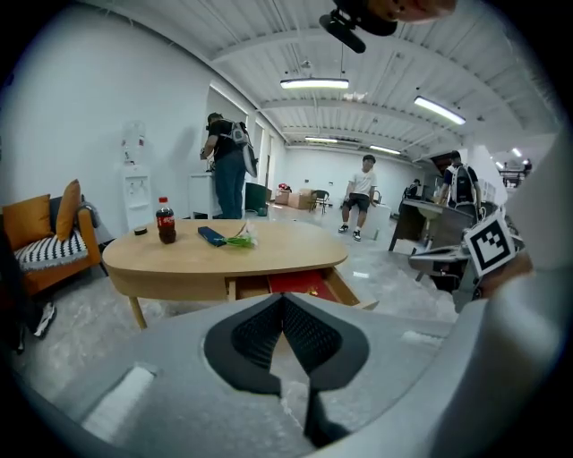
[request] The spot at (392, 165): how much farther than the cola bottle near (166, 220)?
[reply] 3.96 meters
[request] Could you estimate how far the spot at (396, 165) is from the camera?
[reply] 4.27 meters
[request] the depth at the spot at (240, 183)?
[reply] 1.92 meters
